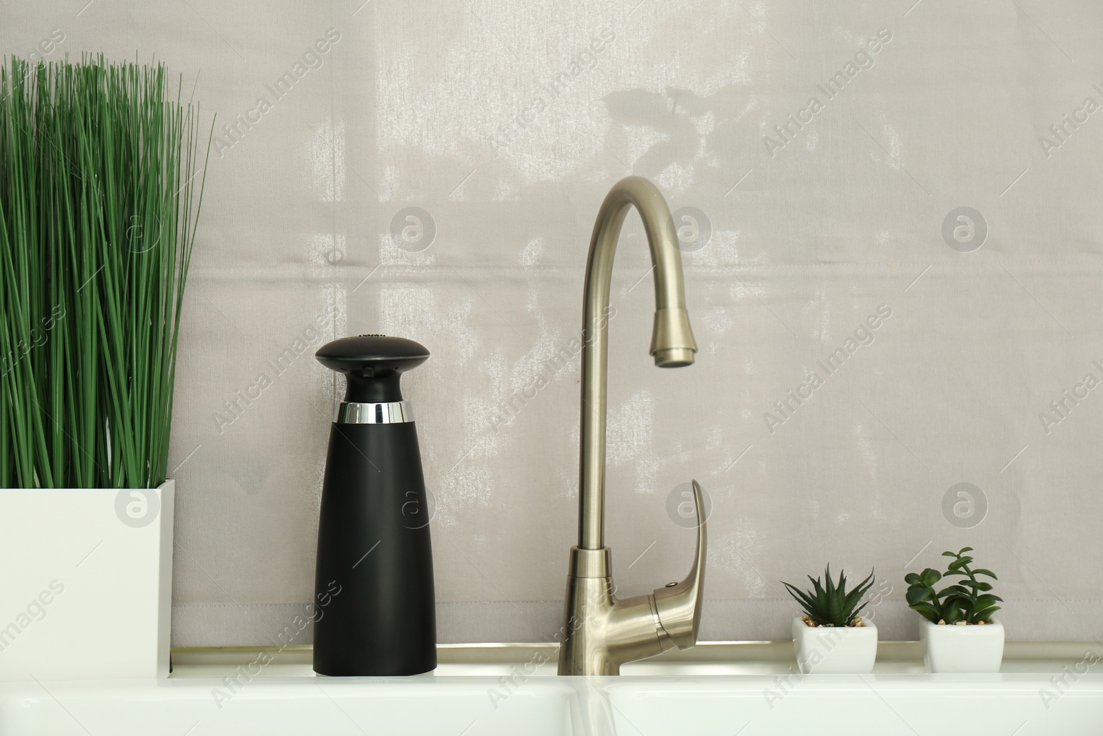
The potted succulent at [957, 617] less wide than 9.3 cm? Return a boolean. true
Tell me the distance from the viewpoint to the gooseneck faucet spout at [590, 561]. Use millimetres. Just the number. 675
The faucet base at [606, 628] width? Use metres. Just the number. 0.069
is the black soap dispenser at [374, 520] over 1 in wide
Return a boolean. true
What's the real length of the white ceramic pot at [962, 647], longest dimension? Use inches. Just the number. 2.0
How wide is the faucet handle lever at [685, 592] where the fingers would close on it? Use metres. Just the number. 0.029
